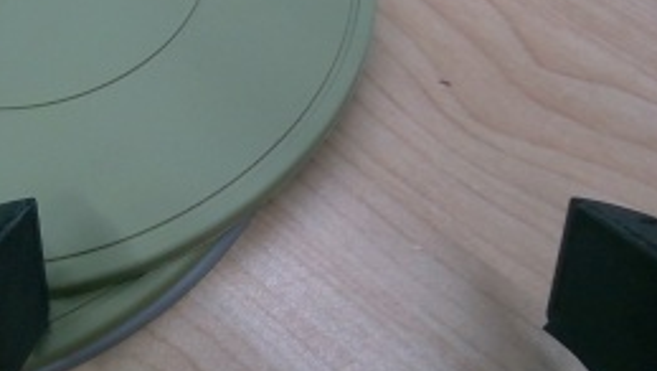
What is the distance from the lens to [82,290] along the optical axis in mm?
85

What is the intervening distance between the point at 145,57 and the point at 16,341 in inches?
2.11

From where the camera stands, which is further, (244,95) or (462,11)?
(462,11)

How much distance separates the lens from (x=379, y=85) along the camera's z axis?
0.136m

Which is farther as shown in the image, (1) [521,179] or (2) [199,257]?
(1) [521,179]

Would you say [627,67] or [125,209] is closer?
[125,209]

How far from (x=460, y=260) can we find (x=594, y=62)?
0.066 metres

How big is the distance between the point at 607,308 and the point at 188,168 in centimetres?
6.5

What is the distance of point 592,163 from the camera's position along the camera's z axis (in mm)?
132

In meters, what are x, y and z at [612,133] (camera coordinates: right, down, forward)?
(0.064, -0.012, 0.136)

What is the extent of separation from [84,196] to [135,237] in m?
0.011

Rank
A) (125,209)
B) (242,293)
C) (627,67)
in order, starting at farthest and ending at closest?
(627,67) > (242,293) > (125,209)

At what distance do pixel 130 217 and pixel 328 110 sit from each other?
3.9cm

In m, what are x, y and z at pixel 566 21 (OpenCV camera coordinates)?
(0.060, -0.042, 0.151)

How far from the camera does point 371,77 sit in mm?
137

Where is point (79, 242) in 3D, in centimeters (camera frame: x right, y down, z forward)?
(-4.0, 0.9, 8.4)

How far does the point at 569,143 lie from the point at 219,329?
89 millimetres

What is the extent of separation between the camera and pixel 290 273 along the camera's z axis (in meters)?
0.112

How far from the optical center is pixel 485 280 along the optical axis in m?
0.116

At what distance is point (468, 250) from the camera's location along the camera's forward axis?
119mm

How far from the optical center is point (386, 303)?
0.112 metres

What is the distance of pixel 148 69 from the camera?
0.097 metres

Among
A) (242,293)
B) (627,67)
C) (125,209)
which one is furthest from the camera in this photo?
(627,67)
